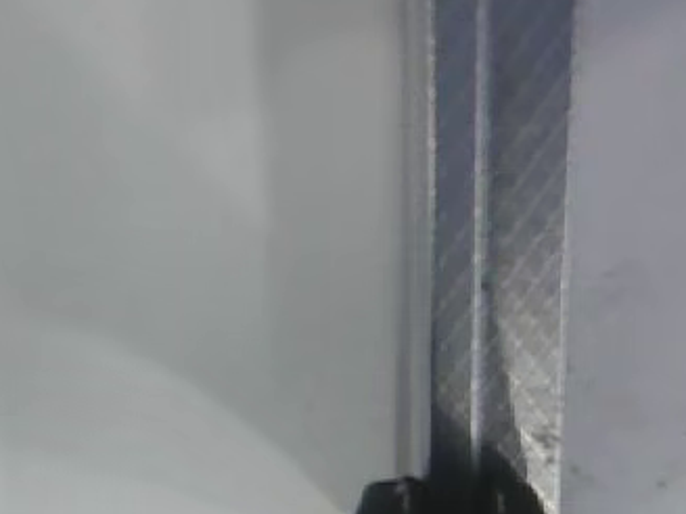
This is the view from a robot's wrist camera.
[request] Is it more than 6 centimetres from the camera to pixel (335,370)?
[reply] yep
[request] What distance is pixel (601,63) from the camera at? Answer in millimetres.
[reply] Looks like 129 millimetres.
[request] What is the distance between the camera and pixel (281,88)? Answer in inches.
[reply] That's 5 inches.
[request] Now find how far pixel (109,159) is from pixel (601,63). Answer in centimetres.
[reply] About 6 centimetres apart.
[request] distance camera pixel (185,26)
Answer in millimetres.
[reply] Depth: 127 millimetres.
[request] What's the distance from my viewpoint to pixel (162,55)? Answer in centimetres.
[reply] Approximately 13 centimetres.
